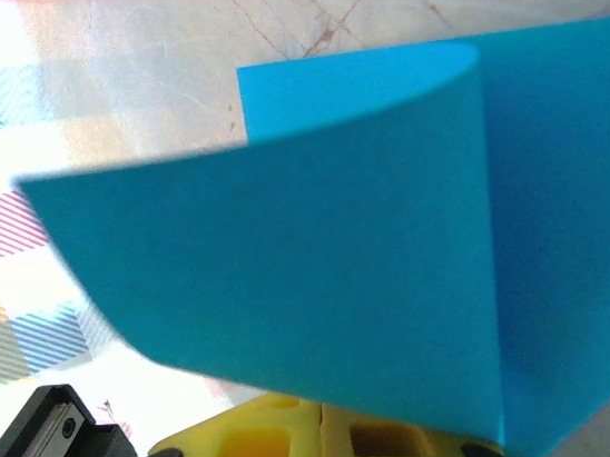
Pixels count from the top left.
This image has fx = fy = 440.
**Is the spot at (43, 133) out past 20 centimeters from the camera? Reply YES or NO.**
YES

**How far into the scene is the spot at (50, 426), counting from the camera in centimeters?**
approx. 13.2 centimeters

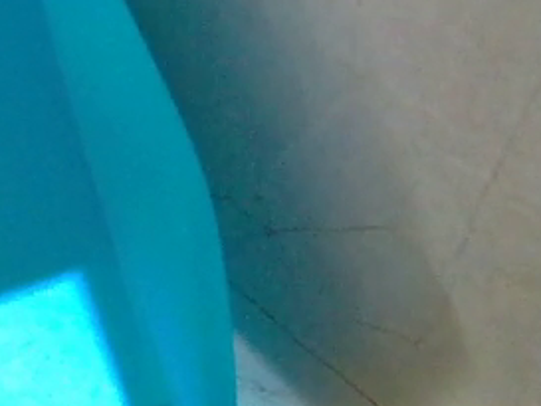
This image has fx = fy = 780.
**Is the spot at (274, 92) out past 20 centimeters from the camera? Reply YES or NO.**
NO

**How far into the scene is the spot at (284, 214), counting from the camera in centimeters?**
approx. 8.0 centimeters

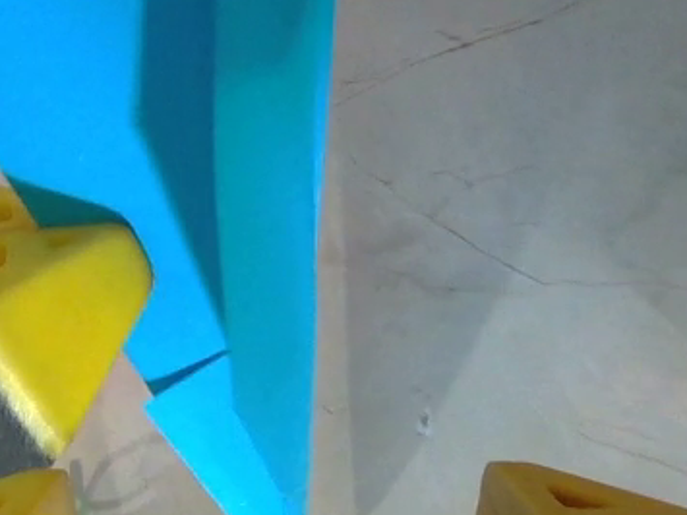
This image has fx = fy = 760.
**Is the spot at (351, 318) out past 30 centimeters from the camera? Reply YES or NO.**
NO

**How far into the scene is the spot at (440, 454), counting from the camera in centimeters?**
approx. 19.4 centimeters

